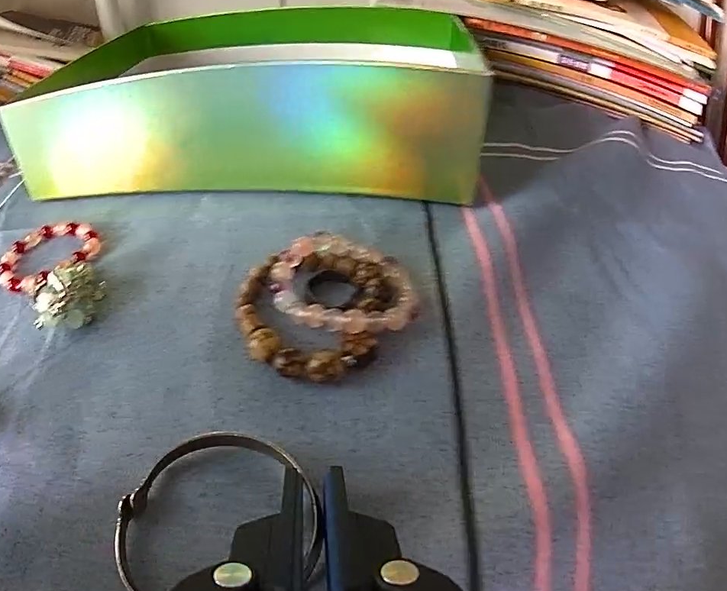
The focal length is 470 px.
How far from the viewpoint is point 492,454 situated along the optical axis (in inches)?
5.39

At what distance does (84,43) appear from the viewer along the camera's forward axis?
0.47 meters

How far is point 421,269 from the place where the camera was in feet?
0.66

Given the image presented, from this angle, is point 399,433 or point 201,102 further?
point 201,102

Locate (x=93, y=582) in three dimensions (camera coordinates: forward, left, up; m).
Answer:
(0.099, 0.076, -0.080)

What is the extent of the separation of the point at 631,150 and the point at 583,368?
8.18 inches

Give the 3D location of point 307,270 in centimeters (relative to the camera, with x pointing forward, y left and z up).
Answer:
(18.9, 2.2, 1.0)

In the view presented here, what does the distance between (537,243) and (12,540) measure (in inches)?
9.64

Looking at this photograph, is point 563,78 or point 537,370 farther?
point 563,78

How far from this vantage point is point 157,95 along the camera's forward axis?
20.5 cm

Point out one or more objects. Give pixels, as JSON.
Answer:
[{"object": "silver bangle", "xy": [201, 486]}]

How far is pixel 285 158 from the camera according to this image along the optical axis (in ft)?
0.75

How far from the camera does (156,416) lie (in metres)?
0.14

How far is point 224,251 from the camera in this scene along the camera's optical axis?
0.688 ft

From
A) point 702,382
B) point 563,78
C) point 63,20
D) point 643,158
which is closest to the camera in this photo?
point 702,382

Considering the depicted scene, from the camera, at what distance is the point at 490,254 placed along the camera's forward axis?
0.20 m

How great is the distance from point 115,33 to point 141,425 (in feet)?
1.92

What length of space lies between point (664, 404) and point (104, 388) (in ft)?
0.70
